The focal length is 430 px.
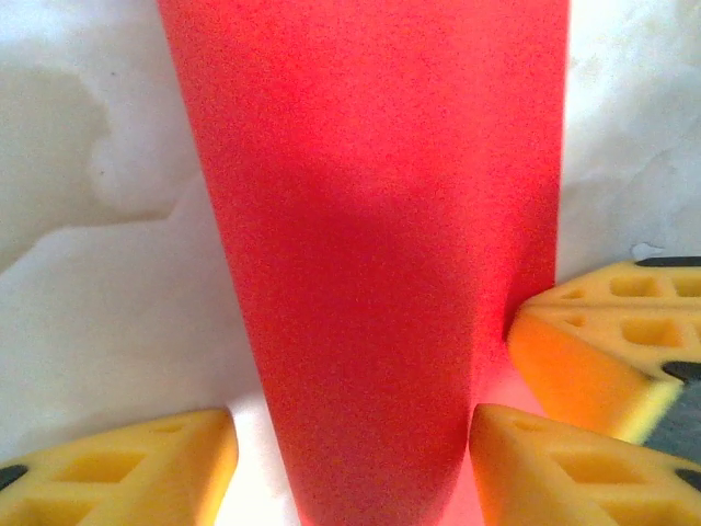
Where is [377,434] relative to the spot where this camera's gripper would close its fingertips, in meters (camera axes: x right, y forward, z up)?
(0.008, 0.013, -0.008)

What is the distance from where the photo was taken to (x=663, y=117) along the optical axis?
11.6 centimetres

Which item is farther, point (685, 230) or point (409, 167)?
point (685, 230)

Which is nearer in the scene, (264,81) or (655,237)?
(264,81)

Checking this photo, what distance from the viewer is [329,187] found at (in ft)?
0.268

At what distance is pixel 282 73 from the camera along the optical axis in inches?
2.82

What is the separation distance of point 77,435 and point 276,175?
6.0 centimetres

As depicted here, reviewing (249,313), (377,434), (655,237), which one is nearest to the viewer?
(249,313)

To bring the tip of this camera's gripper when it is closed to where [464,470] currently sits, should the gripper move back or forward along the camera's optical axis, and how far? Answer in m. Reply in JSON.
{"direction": "forward", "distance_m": 0.031}

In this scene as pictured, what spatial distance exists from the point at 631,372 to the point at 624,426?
1.2 cm

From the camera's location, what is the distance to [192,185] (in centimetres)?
7.3

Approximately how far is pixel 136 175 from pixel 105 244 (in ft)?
0.041

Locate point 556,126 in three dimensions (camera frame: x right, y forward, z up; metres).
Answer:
(0.051, 0.101, 0.033)

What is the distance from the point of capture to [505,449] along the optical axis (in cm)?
7.5

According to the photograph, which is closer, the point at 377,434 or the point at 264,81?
the point at 264,81

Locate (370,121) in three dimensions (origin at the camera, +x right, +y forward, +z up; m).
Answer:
(0.005, 0.081, 0.027)

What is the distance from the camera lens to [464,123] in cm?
8.9

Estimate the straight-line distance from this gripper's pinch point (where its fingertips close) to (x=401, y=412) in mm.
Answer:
20

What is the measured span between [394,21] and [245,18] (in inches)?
1.06

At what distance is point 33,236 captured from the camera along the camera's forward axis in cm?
6.6

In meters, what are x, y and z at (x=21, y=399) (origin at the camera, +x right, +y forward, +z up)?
(-0.055, 0.073, -0.023)

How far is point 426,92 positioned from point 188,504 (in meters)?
0.087

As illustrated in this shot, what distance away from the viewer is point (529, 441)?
2.85 inches

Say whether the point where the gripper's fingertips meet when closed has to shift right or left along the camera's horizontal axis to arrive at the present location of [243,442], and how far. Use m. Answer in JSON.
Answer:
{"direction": "left", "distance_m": 0.023}

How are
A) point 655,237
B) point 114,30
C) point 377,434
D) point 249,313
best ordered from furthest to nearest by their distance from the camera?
point 655,237
point 377,434
point 249,313
point 114,30

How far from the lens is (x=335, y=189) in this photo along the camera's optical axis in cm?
8.2

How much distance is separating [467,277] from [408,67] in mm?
49
